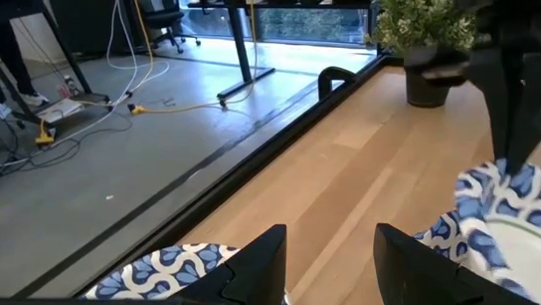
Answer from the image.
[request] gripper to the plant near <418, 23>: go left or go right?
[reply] I'd say right.
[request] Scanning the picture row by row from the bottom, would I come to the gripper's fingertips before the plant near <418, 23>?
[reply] Yes.
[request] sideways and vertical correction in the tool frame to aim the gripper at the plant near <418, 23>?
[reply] The gripper should go 149 mm to the right and 111 mm up.
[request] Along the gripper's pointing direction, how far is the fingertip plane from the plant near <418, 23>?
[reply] About 401 mm.
